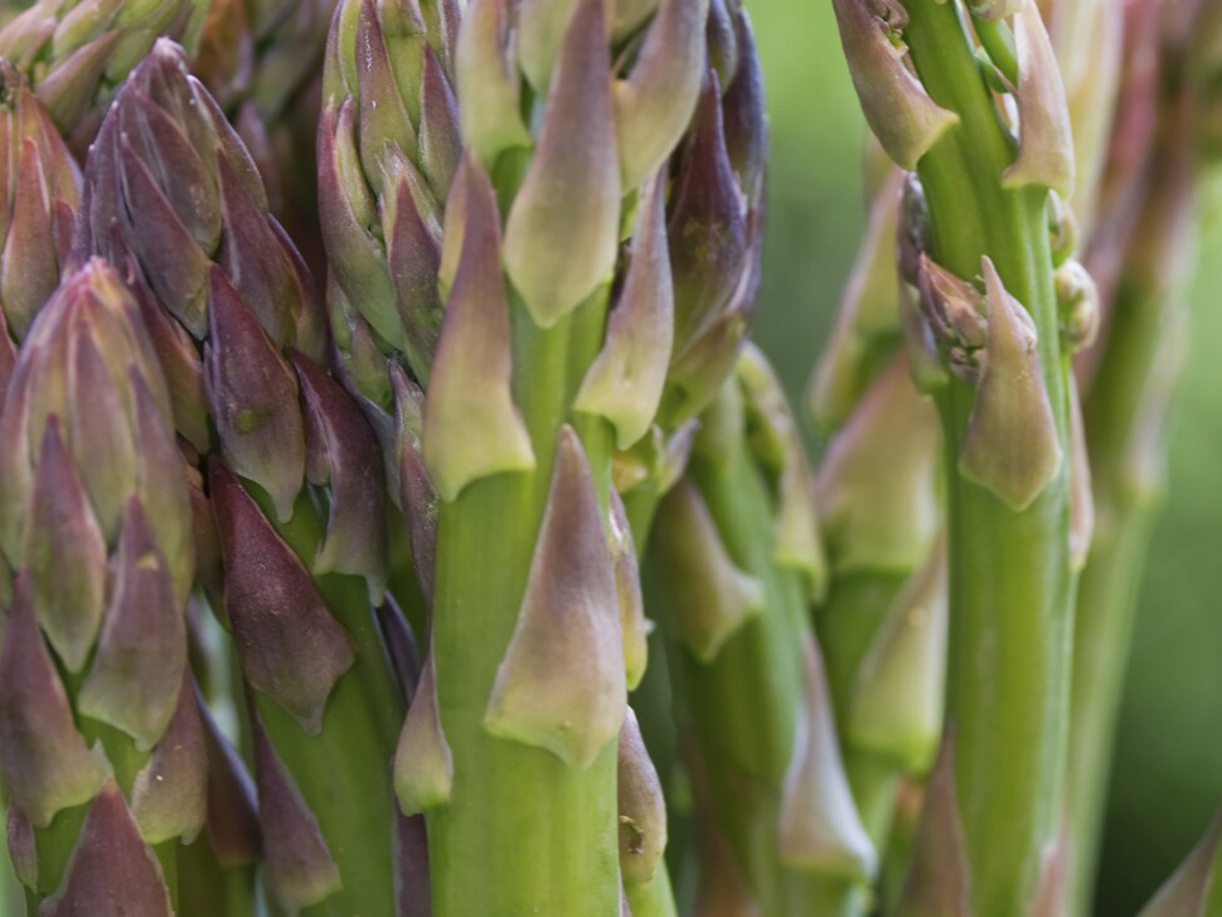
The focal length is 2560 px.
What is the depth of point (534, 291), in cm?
16.4
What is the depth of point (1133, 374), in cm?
24.3
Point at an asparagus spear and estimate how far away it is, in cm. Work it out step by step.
Location: (883, 530)
Edges: (883, 183), (888, 896)
Span in the image = sqrt((888 - 883)^2 + (896 - 183)^2) = 713 px
Actual span: about 6.1 cm
Depth = focal length * actual span / span in the image = 2560 * 6.1 / 713 = 21.9 cm
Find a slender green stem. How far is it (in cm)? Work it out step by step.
Location: (1126, 484)
Edges: (1071, 908), (1176, 135)
Span in the image = sqrt((1176 - 1071)^2 + (908 - 135)^2) = 780 px
Actual span: about 7.4 cm
Depth = focal length * actual span / span in the image = 2560 * 7.4 / 780 = 24.3 cm
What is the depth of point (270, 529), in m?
0.175
